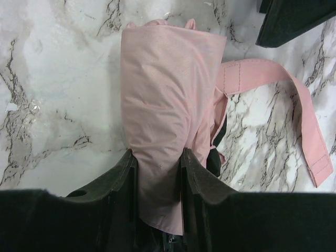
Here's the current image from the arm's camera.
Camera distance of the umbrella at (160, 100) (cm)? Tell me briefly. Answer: The camera is 11.6 cm from the umbrella at (160, 100).
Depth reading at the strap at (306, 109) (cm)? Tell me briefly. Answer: About 20.1 cm.
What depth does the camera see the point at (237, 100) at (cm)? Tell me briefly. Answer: 18.7 cm, roughly.
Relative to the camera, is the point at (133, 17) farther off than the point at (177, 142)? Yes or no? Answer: Yes
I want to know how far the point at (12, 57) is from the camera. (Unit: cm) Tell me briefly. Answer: It's roughly 13.5 cm from the lens.
